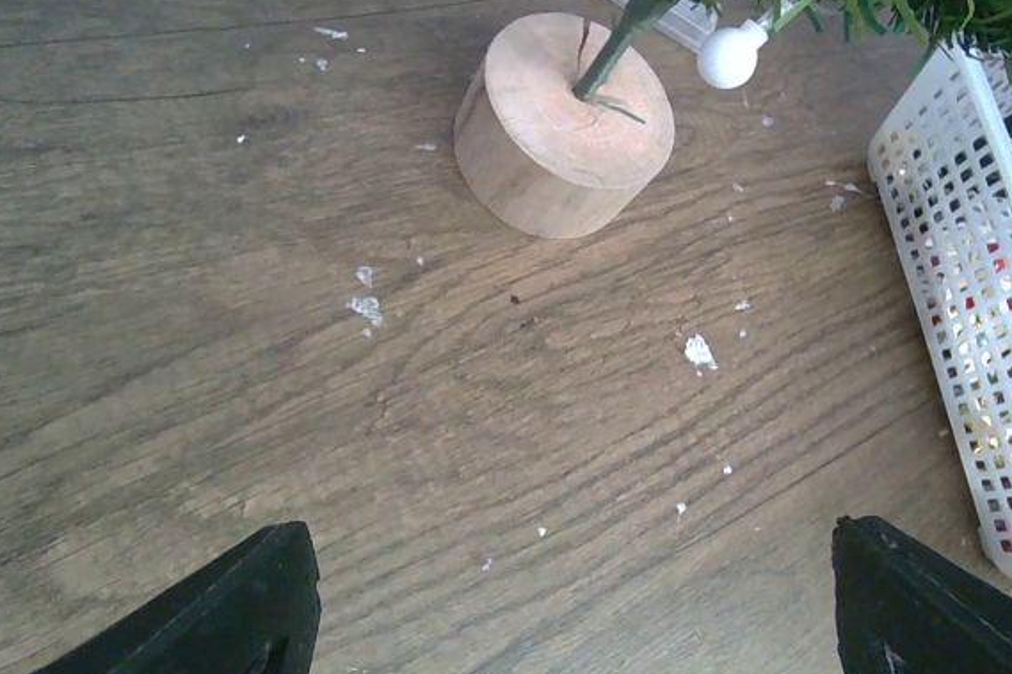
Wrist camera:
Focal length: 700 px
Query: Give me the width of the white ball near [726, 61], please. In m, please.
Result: around 0.015 meters
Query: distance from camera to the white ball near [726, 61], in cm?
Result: around 17.9 centimeters
